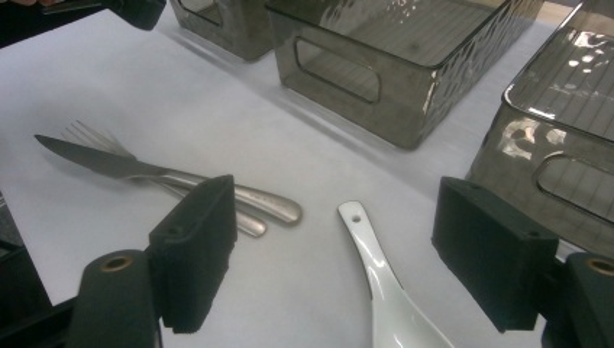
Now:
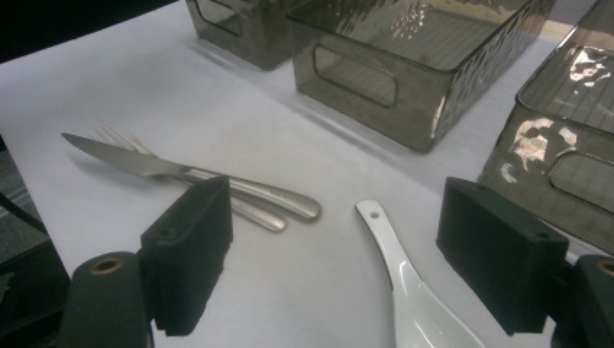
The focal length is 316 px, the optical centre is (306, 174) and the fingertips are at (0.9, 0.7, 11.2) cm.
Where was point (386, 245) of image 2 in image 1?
[367, 251]
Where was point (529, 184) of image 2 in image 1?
[517, 185]
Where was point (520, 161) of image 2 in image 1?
[508, 161]
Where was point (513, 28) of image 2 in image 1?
[505, 15]
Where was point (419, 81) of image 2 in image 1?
[403, 77]
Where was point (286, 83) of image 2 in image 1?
[270, 75]
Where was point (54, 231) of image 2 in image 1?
[29, 238]
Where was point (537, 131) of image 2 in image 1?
[524, 132]
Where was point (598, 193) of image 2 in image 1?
[587, 196]
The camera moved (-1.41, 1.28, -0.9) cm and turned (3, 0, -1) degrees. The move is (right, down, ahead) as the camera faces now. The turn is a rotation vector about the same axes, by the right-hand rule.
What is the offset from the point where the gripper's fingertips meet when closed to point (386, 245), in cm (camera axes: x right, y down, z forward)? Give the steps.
Match in image 1: (367, 251)
Lens distortion: small
With the camera's turn undone = (367, 251) rotated by (-3, 0, 1) degrees = (366, 270)
Parallax in y = 270 - 245 = 25 px
Pixels from centre = 270 - 174 = 96 px
Depth = (focal length · move down - pixels from centre · move ahead) / parallax = (316 · 1.28 - 96 · (-0.9)) / 25 = (404.48 - (-86.4)) / 25 = 490.88 / 25 = 19.6 cm
Right of the camera = (x - centre x) · depth / focal length = (386 - 306) · 19.6 / 316 = 5.0 cm
Down from the camera = (y - centre y) · depth / focal length = (245 - 174) · 19.6 / 316 = 4.4 cm
From the fingertips = (right, down, depth) - fingertips = (5.0, 4.4, 19.6) - (0.9, 0.7, 11.2) = (4.1, 3.7, 8.4) cm
Would closing now pinch that exact spot? no
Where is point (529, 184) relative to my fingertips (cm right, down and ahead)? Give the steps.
Match in image 1: (517, 185)
Lens distortion: small
With the camera's turn undone = (517, 185) rotated by (-3, 0, 1) degrees = (517, 205)
Parallax in y = 205 - 184 = 21 px
Pixels from centre = 205 - 174 = 31 px
Depth = (focal length · move down - pixels from centre · move ahead) / parallax = (316 · 1.28 - 31 · (-0.9)) / 21 = (404.48 - (-27.9)) / 21 = 432.38 / 21 = 20.6 cm
Right of the camera ≈ 14.7 cm
Down from the camera ≈ 0.7 cm
From the fingertips = (right, down, depth) - fingertips = (14.7, 0.7, 20.6) - (0.9, 0.7, 11.2) = (13.8, 0.0, 9.4) cm
Would closing now pinch that exact spot? no
